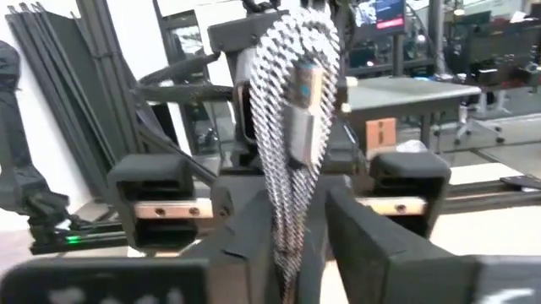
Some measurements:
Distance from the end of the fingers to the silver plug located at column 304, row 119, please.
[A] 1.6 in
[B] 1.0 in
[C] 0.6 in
[A] 1.6 in

